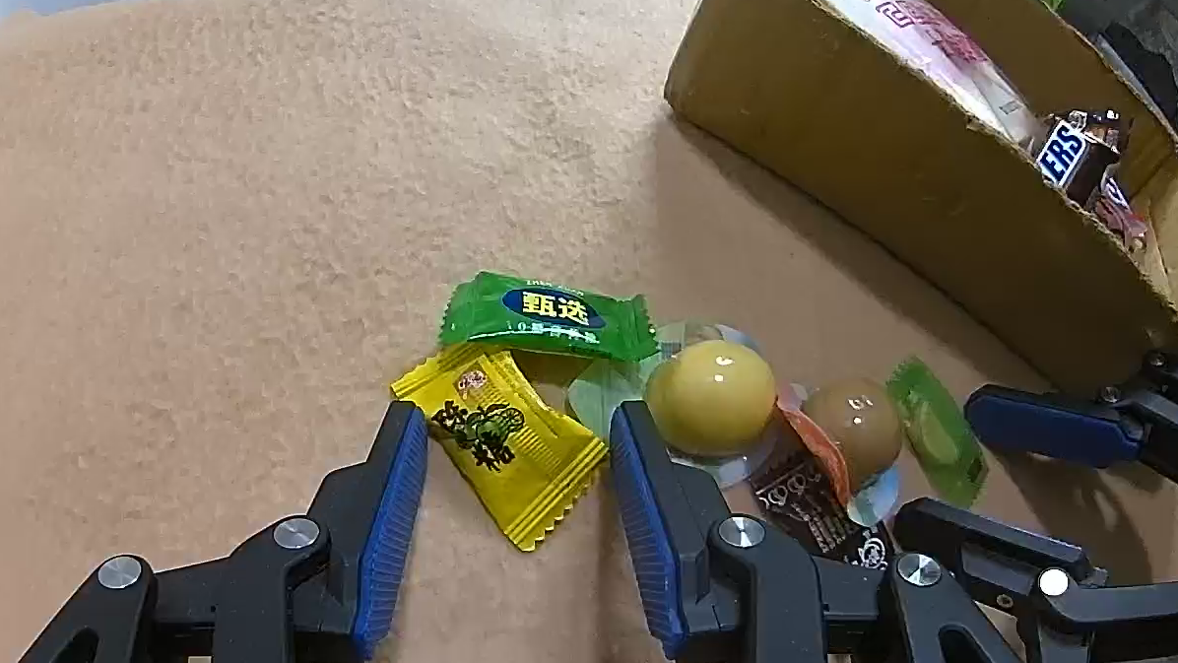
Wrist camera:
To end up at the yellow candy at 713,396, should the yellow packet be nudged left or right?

right

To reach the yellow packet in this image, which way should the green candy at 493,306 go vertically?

down

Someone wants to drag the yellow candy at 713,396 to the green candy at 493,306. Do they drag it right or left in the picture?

left

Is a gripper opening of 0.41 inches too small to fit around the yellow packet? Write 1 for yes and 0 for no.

1

